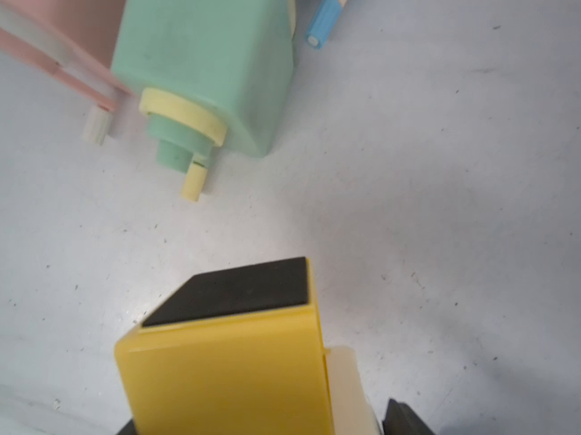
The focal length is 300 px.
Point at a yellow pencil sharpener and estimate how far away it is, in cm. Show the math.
Location: (228, 391)
Edge pixels: (134, 419), (329, 386)
Size in pixels = √((329 − 134)² + (419 − 386)²) = 198 px
Real size ≈ 4.5 cm
Depth = focal length × real size ÷ size in pixels = 300 × 4.5 ÷ 198 = 6.8 cm
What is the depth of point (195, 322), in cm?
6.8
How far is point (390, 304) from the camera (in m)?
0.175
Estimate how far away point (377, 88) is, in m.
0.170
